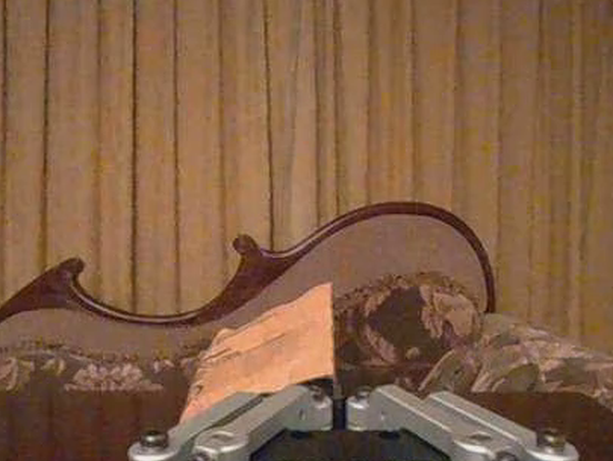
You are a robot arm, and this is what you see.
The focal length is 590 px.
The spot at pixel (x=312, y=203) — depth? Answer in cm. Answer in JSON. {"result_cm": 238.9}
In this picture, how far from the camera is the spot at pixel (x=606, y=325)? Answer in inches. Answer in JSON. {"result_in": 97.1}
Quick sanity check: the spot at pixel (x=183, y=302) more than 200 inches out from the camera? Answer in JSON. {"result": false}
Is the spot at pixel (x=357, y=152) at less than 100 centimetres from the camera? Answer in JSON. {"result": false}
